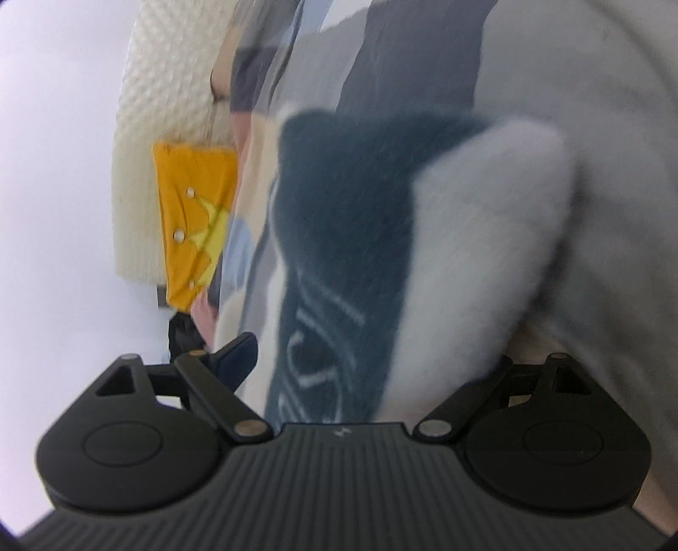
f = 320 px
Q1. Would the spot at (473, 49) be more than 200 mm from the camera in this shot? (yes/no)
A1. no

Q2. So how far away from us is the spot at (97, 315) in this picture? (in millimetres)
A2. ~1247 mm

Q3. What's the 3D distance the spot at (280, 46) to the spot at (473, 49)? (in millimetres)
A3. ~615 mm

